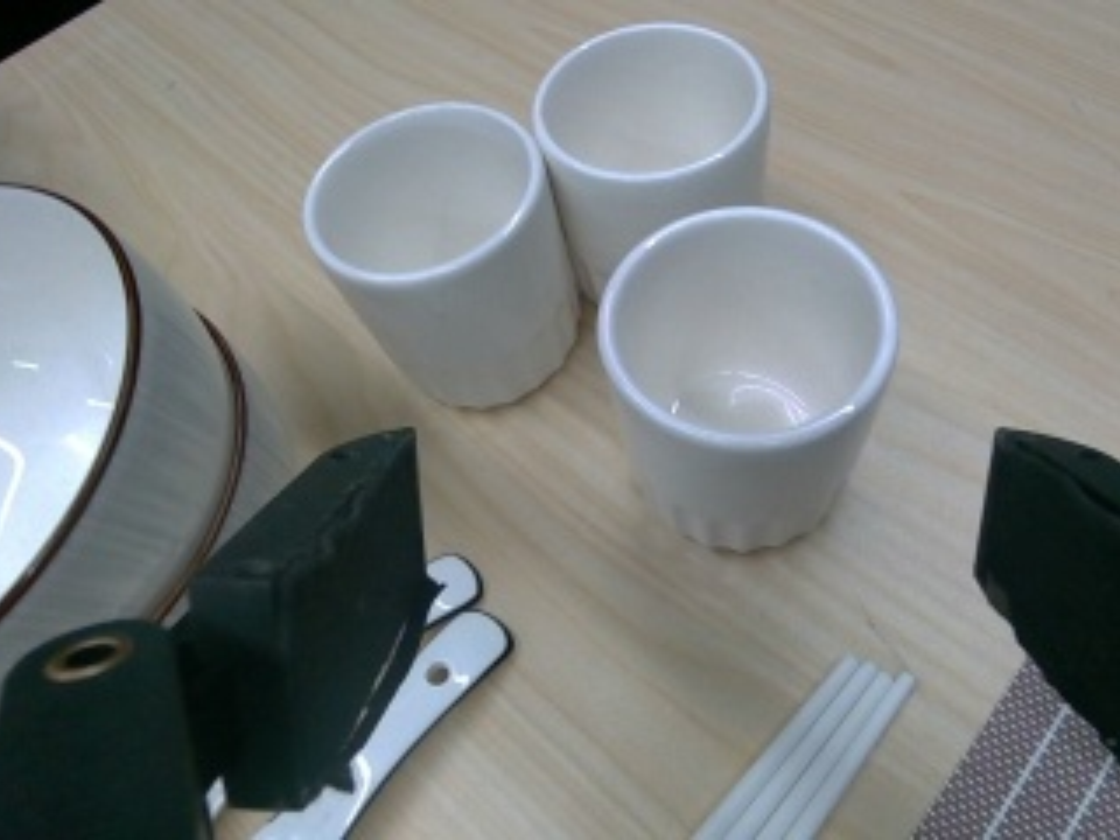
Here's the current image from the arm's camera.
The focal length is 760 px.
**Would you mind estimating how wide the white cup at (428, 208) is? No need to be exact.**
approximately 2 inches

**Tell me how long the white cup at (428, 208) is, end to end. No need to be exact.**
approximately 3 inches

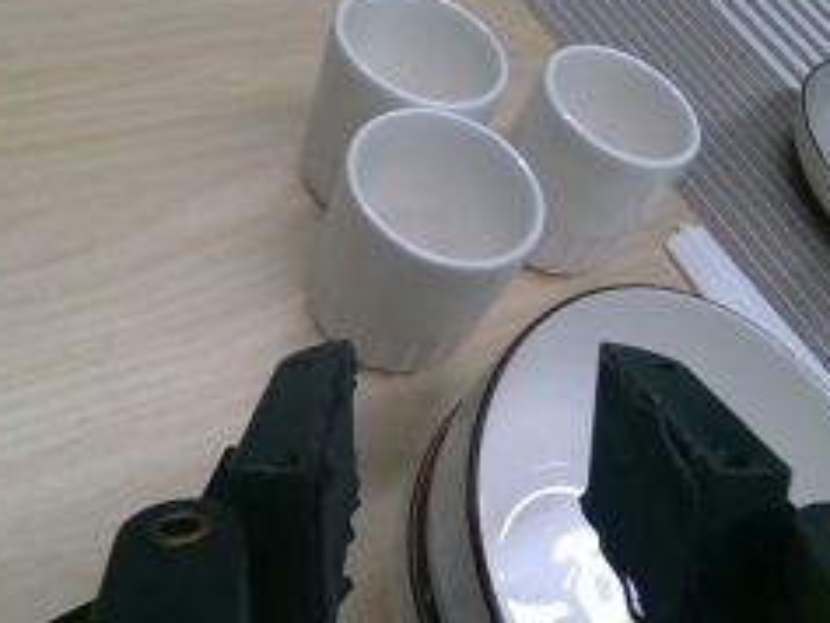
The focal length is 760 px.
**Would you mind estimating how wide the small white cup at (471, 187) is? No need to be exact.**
approximately 2 inches

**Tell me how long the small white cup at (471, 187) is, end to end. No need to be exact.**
approximately 3 inches

